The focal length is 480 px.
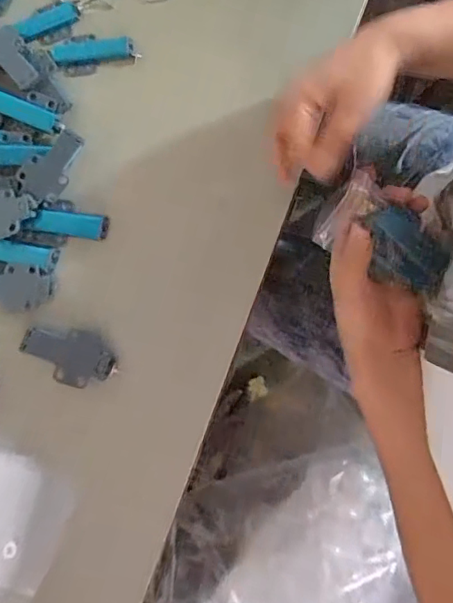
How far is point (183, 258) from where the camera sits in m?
0.498

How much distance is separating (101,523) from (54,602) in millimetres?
55

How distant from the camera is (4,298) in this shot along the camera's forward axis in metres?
0.480

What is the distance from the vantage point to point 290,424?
945mm

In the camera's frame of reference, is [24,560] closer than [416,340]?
No

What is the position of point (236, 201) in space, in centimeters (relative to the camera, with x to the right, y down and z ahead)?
(1.2, -10.8, 49.0)

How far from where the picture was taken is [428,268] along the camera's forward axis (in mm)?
390

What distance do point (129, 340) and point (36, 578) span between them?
0.584 ft

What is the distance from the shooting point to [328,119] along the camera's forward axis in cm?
33.3

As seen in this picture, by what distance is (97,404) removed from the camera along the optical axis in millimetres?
486

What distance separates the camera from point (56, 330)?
481 mm

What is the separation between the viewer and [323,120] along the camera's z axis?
1.096ft

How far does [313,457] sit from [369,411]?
0.454 m

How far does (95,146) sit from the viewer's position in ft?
1.521

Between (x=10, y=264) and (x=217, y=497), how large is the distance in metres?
0.500

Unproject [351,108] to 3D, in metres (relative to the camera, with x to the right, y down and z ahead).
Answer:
(0.095, -0.145, 0.330)

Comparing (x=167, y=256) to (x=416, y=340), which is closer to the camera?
(x=416, y=340)

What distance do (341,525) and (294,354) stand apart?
0.281m

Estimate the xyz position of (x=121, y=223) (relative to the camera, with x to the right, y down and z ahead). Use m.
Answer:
(-0.098, -0.085, 0.485)

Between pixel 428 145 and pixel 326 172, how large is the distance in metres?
0.265
